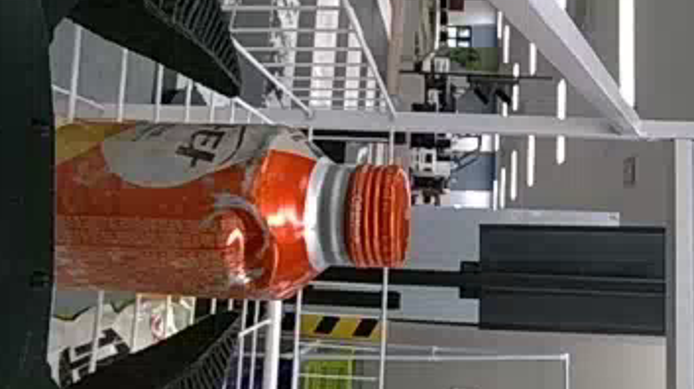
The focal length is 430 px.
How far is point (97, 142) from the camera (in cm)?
14.2
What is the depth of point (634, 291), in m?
1.267
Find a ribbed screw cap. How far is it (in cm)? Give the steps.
Position in the image: (380, 217)
Edge pixels: (378, 166), (378, 266)
Size in the image = 266 - 166 = 100 px
Physical size ≈ 3.5 cm
Distance = focal length * physical size / size in the image = 430 * 3.5 / 100 = 15.1 cm
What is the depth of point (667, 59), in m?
3.187
